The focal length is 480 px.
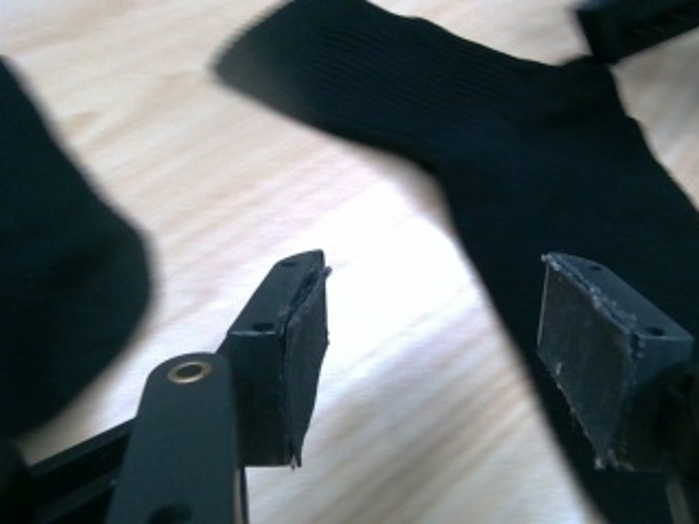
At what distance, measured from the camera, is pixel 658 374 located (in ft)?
0.213

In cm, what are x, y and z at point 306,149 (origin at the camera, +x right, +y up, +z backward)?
(-1.5, 4.0, -17.2)

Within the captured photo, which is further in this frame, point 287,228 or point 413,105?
point 413,105

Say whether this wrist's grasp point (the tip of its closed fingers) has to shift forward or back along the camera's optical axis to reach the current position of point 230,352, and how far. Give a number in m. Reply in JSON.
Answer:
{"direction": "back", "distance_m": 0.040}

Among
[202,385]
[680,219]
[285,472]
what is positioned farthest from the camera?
[680,219]

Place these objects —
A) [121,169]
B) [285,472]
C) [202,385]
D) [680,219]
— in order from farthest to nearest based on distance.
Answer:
[121,169], [680,219], [285,472], [202,385]

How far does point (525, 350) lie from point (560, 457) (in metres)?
0.029

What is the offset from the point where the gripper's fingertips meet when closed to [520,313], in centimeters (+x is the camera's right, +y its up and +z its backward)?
(3.1, -0.7, -2.2)

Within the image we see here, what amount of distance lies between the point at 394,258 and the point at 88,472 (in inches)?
3.94

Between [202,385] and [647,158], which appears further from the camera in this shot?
[647,158]

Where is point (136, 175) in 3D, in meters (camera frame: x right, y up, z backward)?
(-0.072, 0.030, -0.169)

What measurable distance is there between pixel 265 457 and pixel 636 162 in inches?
6.27

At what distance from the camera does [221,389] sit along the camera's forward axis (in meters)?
0.064

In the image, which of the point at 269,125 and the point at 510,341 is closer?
the point at 510,341

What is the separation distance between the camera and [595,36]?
6.20 inches

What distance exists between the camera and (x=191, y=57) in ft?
0.660

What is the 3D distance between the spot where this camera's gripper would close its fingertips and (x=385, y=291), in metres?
0.030

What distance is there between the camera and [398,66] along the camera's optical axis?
19.2 centimetres

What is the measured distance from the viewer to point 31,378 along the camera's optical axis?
0.128 meters

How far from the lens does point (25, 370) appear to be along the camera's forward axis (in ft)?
0.421

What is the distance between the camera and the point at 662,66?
19.0 centimetres

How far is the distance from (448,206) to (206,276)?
80 mm

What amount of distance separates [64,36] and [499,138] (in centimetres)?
18.7

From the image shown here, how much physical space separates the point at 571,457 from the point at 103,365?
0.125 metres

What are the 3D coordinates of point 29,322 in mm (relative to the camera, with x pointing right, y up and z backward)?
(-85, -16, -134)

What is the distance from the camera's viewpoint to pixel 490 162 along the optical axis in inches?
6.43

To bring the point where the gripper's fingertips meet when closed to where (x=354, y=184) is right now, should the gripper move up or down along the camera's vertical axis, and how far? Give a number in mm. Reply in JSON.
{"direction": "up", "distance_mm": 34}
